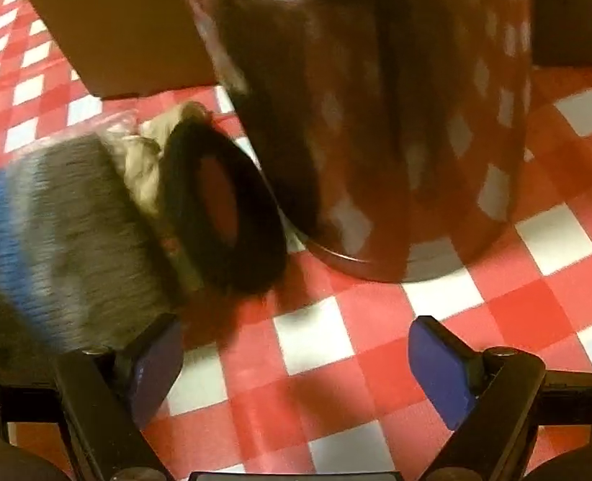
What's the distance between the glossy dark-brown metal canister at pixel <369, 59> and point <71, 271> (millimeters)? 129
camera to point <472, 198> distance pls
Use millimeters. 182
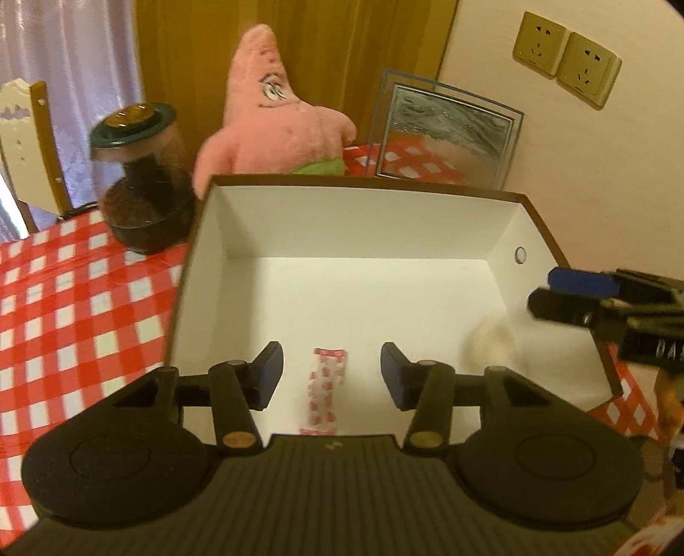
What's the distance between the cream scrunchie at pixel <490, 344> and the pink star plush at pixel <278, 124> (millimeters)? 342
camera to point <305, 329> distance pls
Use millimeters. 319
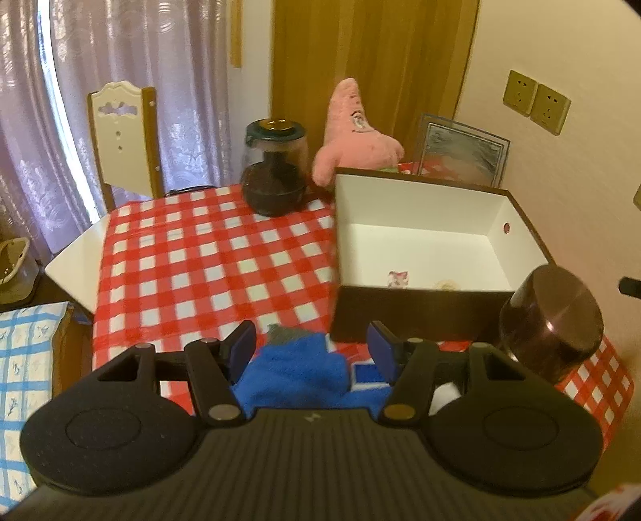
What's the distance between point <309, 58> and the checked cloth at pixel <200, 261> (millimeters)? 425
camera to the pink plush star at pixel <353, 132> distance pls
Use millimeters. 531
